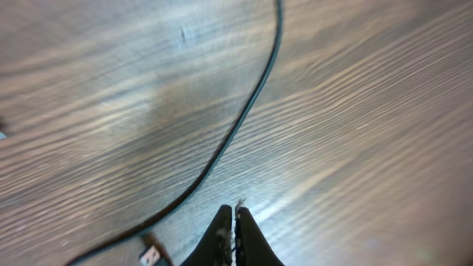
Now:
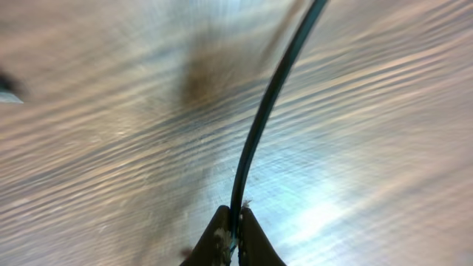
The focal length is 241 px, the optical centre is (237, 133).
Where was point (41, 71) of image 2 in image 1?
[20, 108]
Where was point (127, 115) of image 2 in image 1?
[92, 141]
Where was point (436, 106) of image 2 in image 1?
[327, 125]
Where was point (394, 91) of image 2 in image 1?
[295, 115]
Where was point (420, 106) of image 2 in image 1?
[316, 126]
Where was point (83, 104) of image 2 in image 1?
[55, 133]
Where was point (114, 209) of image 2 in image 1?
[78, 222]
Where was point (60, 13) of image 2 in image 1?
[40, 65]
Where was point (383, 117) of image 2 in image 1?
[291, 135]
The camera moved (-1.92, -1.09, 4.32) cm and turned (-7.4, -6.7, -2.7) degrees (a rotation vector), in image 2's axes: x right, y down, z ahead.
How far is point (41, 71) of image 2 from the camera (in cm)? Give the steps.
In image 1: (20, 108)
Lens distortion: small
Without the rotation = (20, 108) rotated by (7.4, 6.7, 2.7) degrees = (64, 71)
Shift in x = 64 − 41 = 23 px
Pixels from centre = 64 − 237 = -173 px
Depth = (focal length × move right − pixels from centre × move ahead) / shift = (241 × (-1.92) − (-173) × 4.32) / 23 = (-462.72 − (-747.36)) / 23 = 284.64 / 23 = 12.4 cm
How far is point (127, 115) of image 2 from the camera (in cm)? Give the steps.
In image 1: (92, 141)
Lens distortion: small
Without the rotation = (92, 141) rotated by (7.4, 6.7, 2.7) degrees = (128, 104)
Shift in y = 104 − 115 = -11 px
Pixels from centre = 104 − 133 = -29 px
Depth = (focal length × move down − pixels from centre × move ahead) / shift = (241 × (-1.09) − (-29) × 4.32) / (-11) = (-262.69 − (-125.28)) / (-11) = -137.41 / (-11) = 12.5 cm
